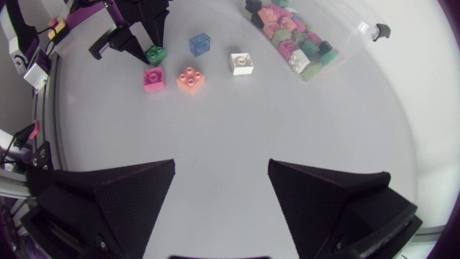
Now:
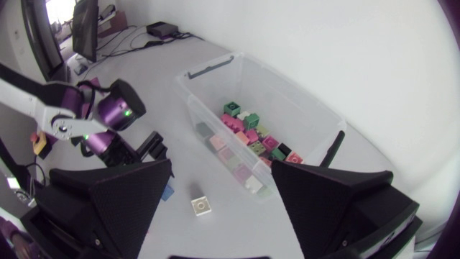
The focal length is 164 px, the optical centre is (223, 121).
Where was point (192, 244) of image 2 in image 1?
[220, 108]
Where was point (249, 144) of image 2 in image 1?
[295, 30]
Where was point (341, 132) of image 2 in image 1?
[387, 26]
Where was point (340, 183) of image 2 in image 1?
on the gripper
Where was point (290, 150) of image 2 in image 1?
[332, 47]
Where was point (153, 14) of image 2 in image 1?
out of view
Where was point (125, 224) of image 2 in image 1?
on the gripper
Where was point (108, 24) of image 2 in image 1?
out of view
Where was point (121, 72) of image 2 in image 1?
out of view
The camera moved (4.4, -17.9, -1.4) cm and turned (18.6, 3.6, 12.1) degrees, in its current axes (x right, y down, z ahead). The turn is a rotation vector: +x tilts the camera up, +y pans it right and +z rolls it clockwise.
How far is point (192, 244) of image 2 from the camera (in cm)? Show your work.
In image 1: (220, 108)
Lens distortion: too large to triangulate
Estimated depth ≈ 25.0 cm
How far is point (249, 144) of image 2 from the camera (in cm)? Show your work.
In image 1: (295, 30)
Lens distortion: too large to triangulate
Estimated depth ≈ 38.6 cm
